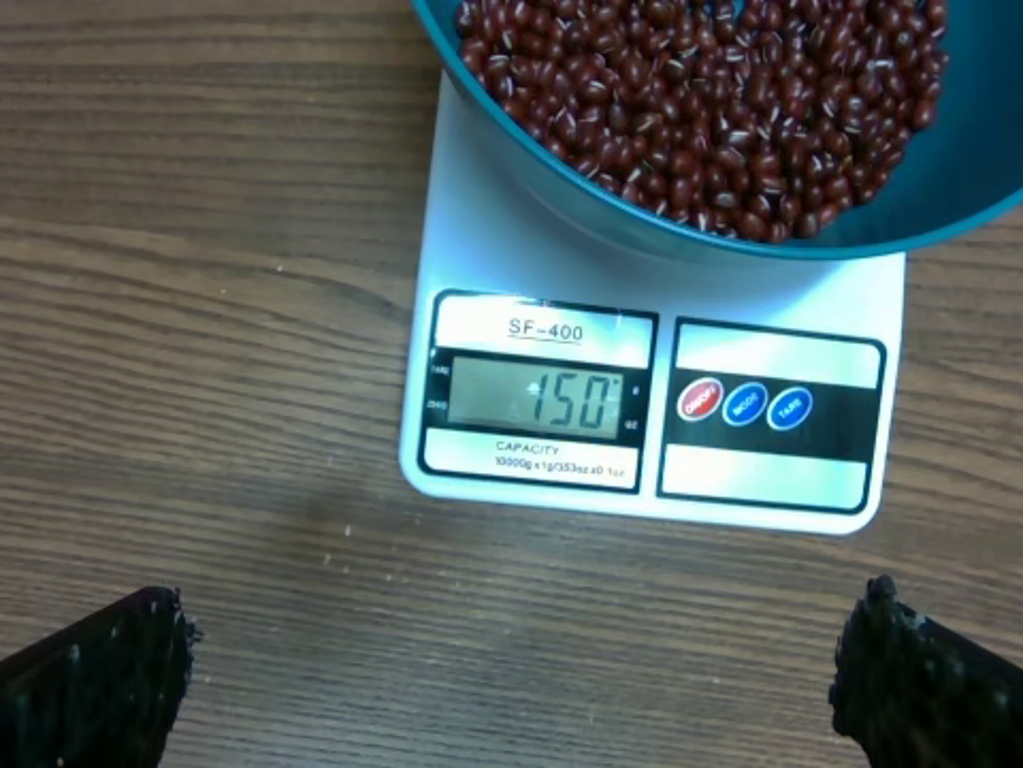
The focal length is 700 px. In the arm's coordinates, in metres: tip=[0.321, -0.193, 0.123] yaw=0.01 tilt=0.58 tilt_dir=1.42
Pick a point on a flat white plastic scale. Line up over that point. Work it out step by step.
Flat white plastic scale: pixel (546, 235)
Where the gripper would land: (483, 537)
Error right in the picture: about 0.017 m
Error up in the picture: about 0.092 m
Picture right, in the arm's axes = (cos(yaw), sin(yaw)) = (cos(0.01), sin(0.01)) = (1.000, 0.010)
Picture up, in the arm's axes = (-sin(yaw), cos(yaw)) = (-0.010, 1.000)
Move = error right * picture right + error up * picture up = 0.017 * (1.000, 0.010) + 0.092 * (-0.010, 1.000) = (0.016, 0.092) m
Goal = tip + move = (0.321, -0.193) + (0.016, 0.092) = (0.337, -0.101) m
Length of the move = sqrt(0.016^2 + 0.092^2) = 0.093 m
Lined up already (within 0.02 m)? 0.093 >= 0.02, so no
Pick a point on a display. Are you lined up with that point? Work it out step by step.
Display: pixel (550, 395)
Where the gripper would land: (483, 537)
Error right in the picture: about 0.019 m
Error up in the picture: about 0.045 m
Picture right, in the arm's axes = (cos(yaw), sin(yaw)) = (cos(0.01), sin(0.01)) = (1.000, 0.010)
Picture up, in the arm's axes = (-sin(yaw), cos(yaw)) = (-0.010, 1.000)
Move = error right * picture right + error up * picture up = 0.019 * (1.000, 0.010) + 0.045 * (-0.010, 1.000) = (0.019, 0.045) m
Goal = tip + move = (0.321, -0.193) + (0.019, 0.045) = (0.340, -0.148) m
Length of the move = sqrt(0.019^2 + 0.045^2) = 0.049 m
Lined up (within 0.02 m)? 0.049 >= 0.02, so no
